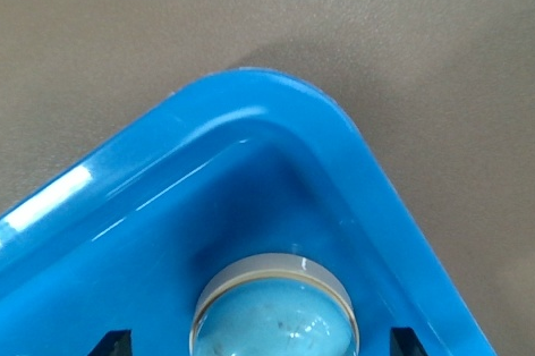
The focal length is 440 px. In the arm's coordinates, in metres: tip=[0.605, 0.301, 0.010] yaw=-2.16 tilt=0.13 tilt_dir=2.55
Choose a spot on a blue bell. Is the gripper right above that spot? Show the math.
Blue bell: pixel (273, 347)
Where the gripper would land: (260, 337)
Gap right in the image ≈ 0.005 m
Gap up in the image ≈ 0.012 m (measured in the arm's xy plane; from this camera angle, the point appears below the landing spot)
Image right, in the arm's axes = (cos(yaw), sin(yaw)) = (cos(-2.16), sin(-2.16)) = (-0.556, -0.831)
Image up, in the arm's axes = (-sin(yaw), cos(yaw)) = (0.831, -0.556)
Move = gap right × image right + gap up × image up = 0.005 × (-0.556, -0.831) + 0.012 × (0.831, -0.556) = (0.007, -0.011) m
New position = tip + move = (0.605, 0.301) + (0.007, -0.011) = (0.612, 0.290) m
Distance to move = √(0.007² + (-0.011)²) = 0.013 m
Lined up (within 0.02 m)? 0.013 < 0.02, so yes
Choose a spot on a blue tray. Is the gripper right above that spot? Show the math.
Blue tray: pixel (298, 113)
Where the gripper would land: (260, 337)
Gap right in the image ≈ 0.014 m
Gap up in the image ≈ 0.085 m
Image right, in the arm's axes = (cos(yaw), sin(yaw)) = (cos(-2.16), sin(-2.16)) = (-0.556, -0.831)
Image up, in the arm's axes = (-sin(yaw), cos(yaw)) = (0.831, -0.556)
Move = gap right × image right + gap up × image up = 0.014 × (-0.556, -0.831) + 0.085 × (0.831, -0.556) = (0.063, -0.059) m
New position = tip + move = (0.605, 0.301) + (0.063, -0.059) = (0.668, 0.242) m
Distance to move = √(0.063² + (-0.059)²) = 0.086 m
Lined up (within 0.02 m)? 0.086 ≥ 0.02, so no
